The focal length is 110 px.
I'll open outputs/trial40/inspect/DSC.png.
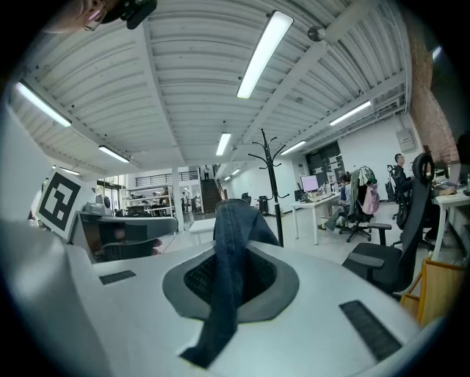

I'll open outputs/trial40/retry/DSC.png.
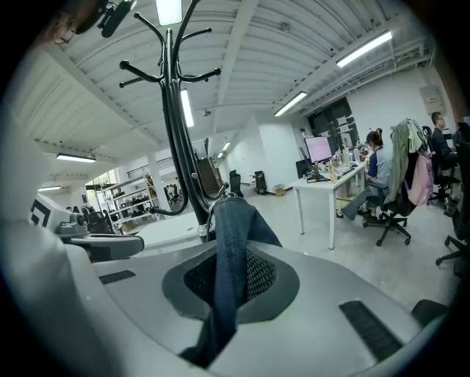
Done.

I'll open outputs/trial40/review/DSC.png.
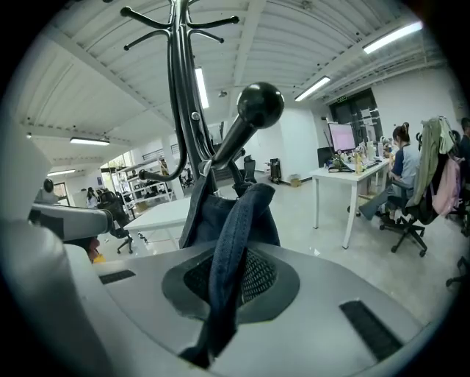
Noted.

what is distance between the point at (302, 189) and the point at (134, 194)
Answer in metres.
5.64 metres

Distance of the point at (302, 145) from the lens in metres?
2.99 metres

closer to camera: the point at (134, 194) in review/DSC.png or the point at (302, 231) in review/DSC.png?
the point at (302, 231) in review/DSC.png

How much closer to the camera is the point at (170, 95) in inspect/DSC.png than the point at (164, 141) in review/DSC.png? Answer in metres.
2.04 metres

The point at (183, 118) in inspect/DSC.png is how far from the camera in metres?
2.04 metres

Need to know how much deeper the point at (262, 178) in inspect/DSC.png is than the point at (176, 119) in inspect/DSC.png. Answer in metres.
2.74 metres

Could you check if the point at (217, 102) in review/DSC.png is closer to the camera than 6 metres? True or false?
true

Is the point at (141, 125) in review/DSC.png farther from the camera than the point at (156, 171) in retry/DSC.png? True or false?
false

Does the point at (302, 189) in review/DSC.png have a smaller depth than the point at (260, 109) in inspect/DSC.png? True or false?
false

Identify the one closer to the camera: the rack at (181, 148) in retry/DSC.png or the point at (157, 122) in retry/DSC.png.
the rack at (181, 148) in retry/DSC.png

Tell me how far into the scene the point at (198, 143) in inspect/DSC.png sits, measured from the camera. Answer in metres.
3.19 metres

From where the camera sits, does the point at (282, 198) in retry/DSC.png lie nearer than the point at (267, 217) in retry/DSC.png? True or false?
false

